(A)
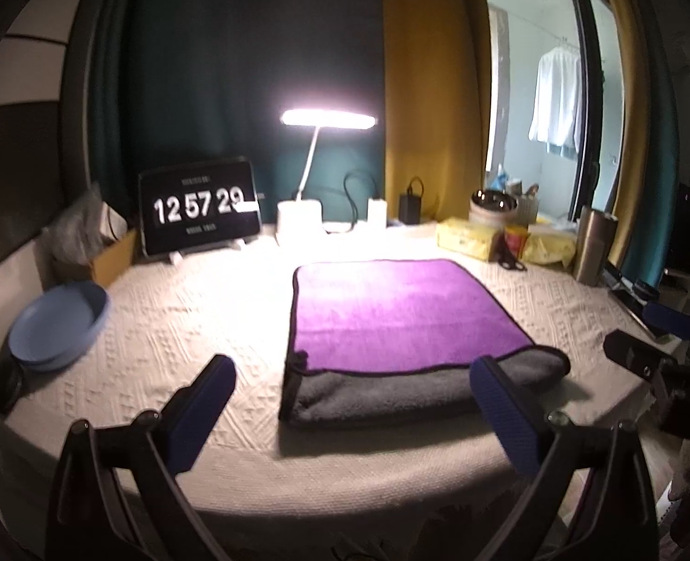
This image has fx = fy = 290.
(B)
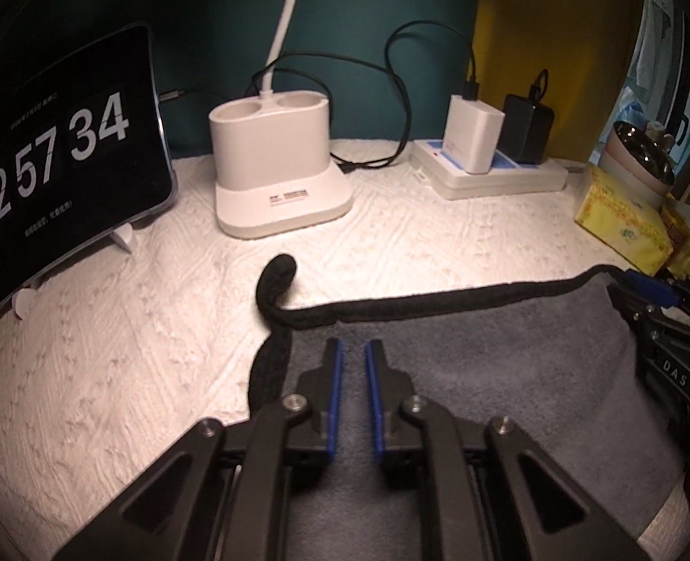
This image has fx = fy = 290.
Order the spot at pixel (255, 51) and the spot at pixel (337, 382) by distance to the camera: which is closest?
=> The spot at pixel (337, 382)
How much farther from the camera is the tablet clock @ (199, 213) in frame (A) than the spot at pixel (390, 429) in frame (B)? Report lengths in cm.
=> 42.9 centimetres
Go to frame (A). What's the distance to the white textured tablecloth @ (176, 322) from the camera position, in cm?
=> 31.8 centimetres
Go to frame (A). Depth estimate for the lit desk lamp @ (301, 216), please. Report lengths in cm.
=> 56.3 centimetres
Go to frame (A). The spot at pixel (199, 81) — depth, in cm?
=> 42.5 centimetres
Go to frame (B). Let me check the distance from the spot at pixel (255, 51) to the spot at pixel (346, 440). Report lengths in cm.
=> 27.2 centimetres
